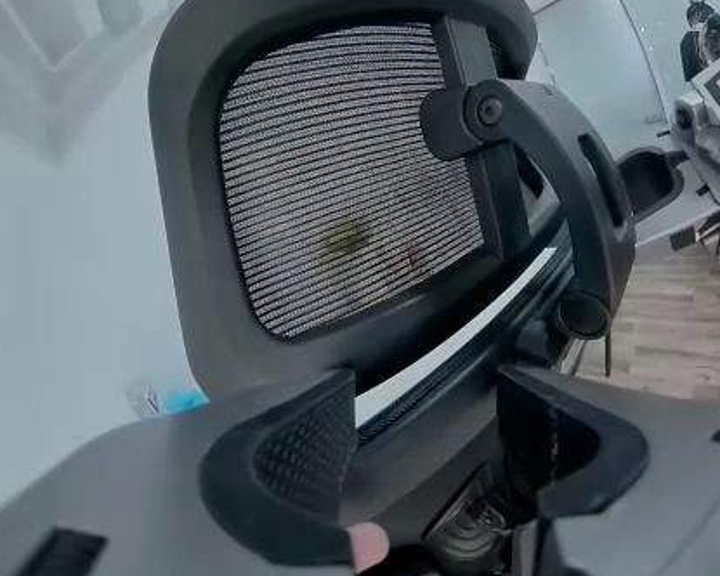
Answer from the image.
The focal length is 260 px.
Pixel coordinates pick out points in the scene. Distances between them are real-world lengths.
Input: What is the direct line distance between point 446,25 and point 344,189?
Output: 9.2 centimetres
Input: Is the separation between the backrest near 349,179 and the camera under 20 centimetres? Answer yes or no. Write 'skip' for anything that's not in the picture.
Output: yes
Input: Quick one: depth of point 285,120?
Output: 8.9 centimetres
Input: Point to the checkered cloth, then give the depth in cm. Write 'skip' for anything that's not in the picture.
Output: skip
